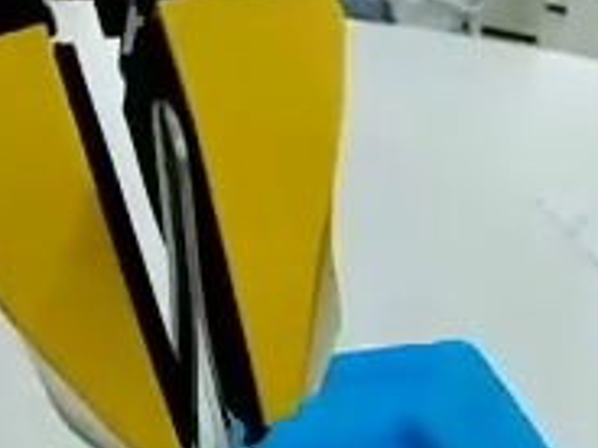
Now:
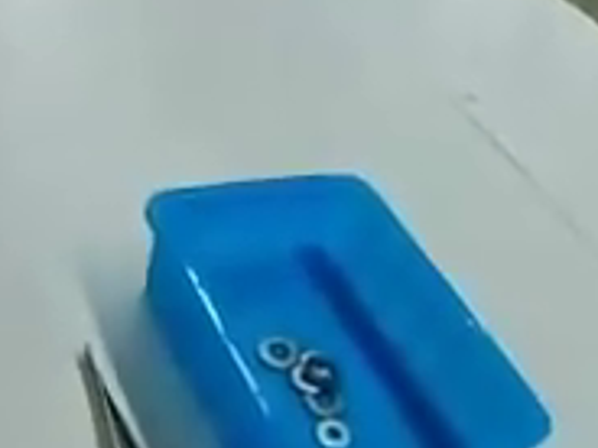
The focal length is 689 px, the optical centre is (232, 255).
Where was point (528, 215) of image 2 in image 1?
out of view
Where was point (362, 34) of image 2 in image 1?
[463, 153]
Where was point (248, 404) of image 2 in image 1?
out of view
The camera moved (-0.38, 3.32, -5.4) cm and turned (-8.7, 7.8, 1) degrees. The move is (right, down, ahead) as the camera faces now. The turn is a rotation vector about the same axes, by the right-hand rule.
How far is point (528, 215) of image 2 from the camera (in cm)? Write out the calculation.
Match in image 1: out of view, so can't triangulate
Depth by eye ≈ 47.8 cm
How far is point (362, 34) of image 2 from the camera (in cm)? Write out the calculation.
Match in image 1: (463, 153)
Lens distortion: too large to triangulate
Depth by eye ≈ 64.3 cm
